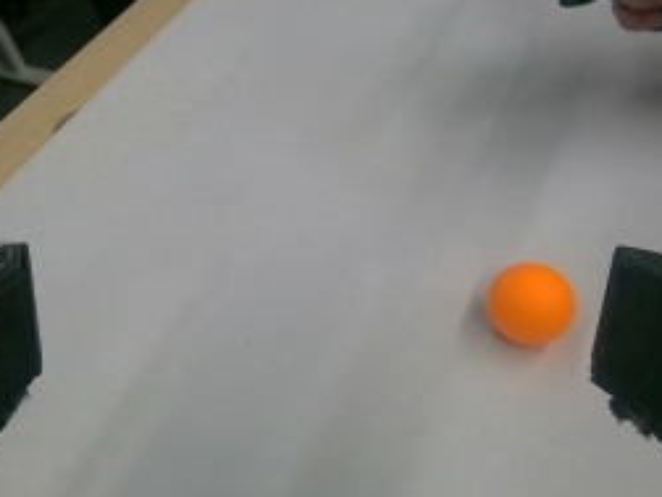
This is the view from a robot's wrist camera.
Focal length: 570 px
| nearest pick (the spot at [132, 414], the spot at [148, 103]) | the spot at [132, 414] |
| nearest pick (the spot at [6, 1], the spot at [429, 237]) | the spot at [429, 237] |
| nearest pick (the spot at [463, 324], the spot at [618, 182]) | the spot at [463, 324] |
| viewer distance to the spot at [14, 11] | 81.3 in |
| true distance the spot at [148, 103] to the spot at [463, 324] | 12.3 in |
